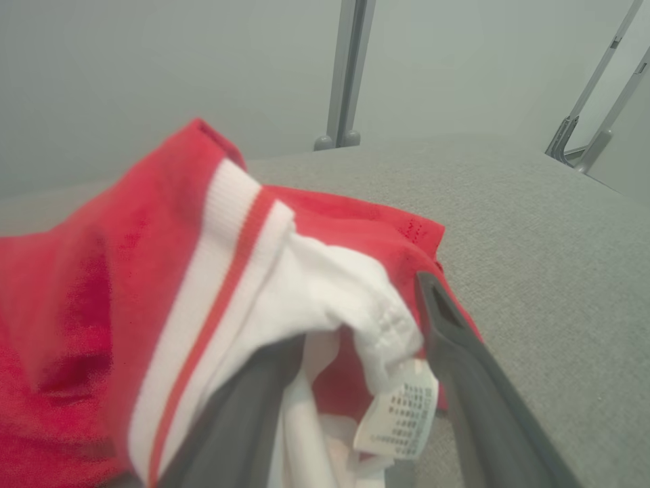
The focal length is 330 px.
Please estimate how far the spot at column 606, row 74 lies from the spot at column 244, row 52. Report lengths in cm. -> Somewhere around 117.5 cm.
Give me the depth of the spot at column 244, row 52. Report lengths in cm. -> 50.4 cm or so.
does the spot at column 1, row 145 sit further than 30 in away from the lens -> no
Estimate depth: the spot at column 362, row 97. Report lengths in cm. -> That's 65.3 cm.
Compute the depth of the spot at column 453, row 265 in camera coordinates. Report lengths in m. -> About 0.198 m from the camera.
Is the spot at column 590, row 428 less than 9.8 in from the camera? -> yes
